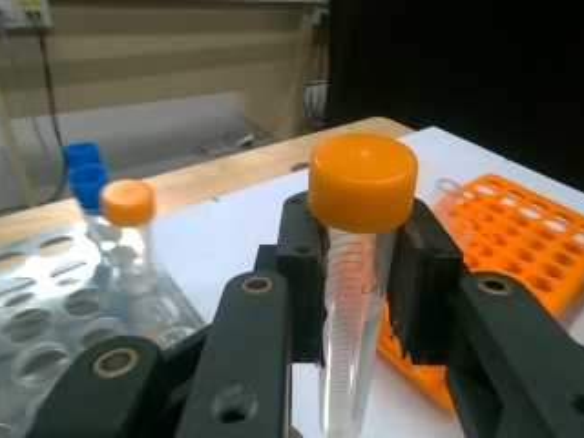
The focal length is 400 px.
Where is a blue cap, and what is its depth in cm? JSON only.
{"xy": [88, 177], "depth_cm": 17.1}
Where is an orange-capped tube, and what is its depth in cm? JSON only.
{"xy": [362, 163], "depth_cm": 8.2}
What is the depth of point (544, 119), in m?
1.058
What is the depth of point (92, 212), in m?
0.177
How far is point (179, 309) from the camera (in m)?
0.186
